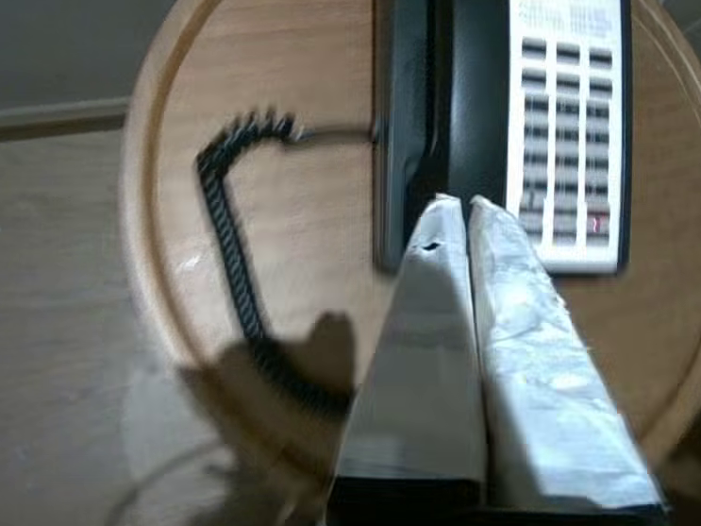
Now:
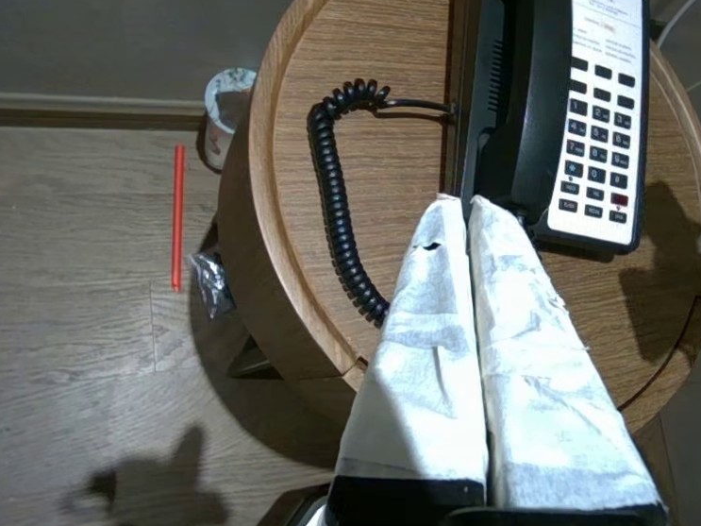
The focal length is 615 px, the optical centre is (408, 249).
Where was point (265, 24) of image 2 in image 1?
hidden
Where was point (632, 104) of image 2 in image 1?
[610, 86]
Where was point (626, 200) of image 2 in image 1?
[608, 214]
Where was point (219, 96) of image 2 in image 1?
hidden
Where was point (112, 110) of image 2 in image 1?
[81, 114]
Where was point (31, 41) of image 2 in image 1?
out of view
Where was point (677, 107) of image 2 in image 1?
[681, 68]
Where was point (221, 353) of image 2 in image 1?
hidden
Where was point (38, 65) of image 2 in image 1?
out of view
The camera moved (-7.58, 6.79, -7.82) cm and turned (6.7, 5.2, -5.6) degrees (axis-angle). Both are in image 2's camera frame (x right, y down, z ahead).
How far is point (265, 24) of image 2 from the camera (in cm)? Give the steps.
Same point in image 1: hidden, so can't triangulate
Estimated depth ≈ 73.5 cm
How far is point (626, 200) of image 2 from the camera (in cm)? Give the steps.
Same point in image 1: (608, 214)
Lens distortion: small
Without the rotation = (608, 214) rotated by (-6.7, -5.2, 5.6) degrees = (547, 302)
Disparity in y = 302 - 200 = 102 px
Pixels from centre = 302 - 249 = 53 px
Depth = (focal length · move down - pixels from centre · move ahead) / disparity = (615 · 6.79 - 53 · (-7.82)) / 102 = (4175.85 - (-414.46)) / 102 = 4590.31 / 102 = 45.0 cm
